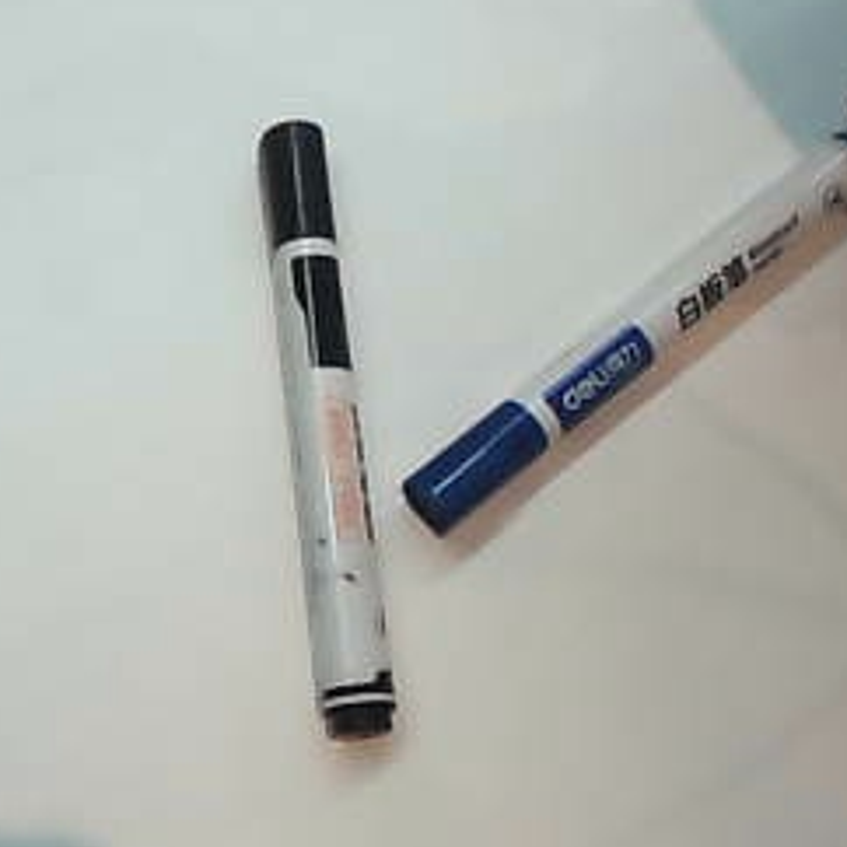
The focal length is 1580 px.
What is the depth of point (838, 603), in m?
0.350
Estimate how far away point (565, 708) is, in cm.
34.2
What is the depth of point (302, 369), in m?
0.358
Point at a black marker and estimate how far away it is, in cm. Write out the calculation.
Pixel: (334, 432)
Endpoints: (285, 124), (360, 739)
Size in the image = √((360 − 285)² + (739 − 124)²) = 620 px
Actual size ≈ 14.3 cm
Distance from the camera = focal length × actual size ÷ size in the image = 1580 × 14.3 ÷ 620 = 36.4 cm
